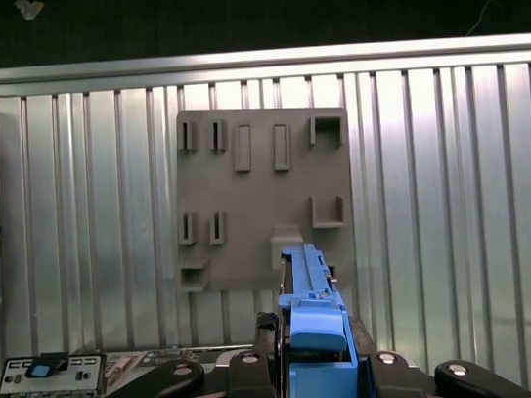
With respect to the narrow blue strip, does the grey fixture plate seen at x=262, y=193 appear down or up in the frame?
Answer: up
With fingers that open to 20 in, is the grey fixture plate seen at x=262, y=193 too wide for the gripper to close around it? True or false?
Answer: false
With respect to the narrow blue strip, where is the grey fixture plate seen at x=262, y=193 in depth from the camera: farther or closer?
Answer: farther
